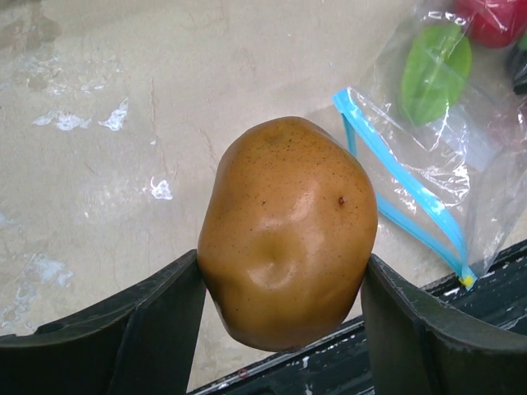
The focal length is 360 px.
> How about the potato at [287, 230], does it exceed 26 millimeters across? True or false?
true
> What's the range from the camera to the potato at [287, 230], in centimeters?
11.5 centimeters
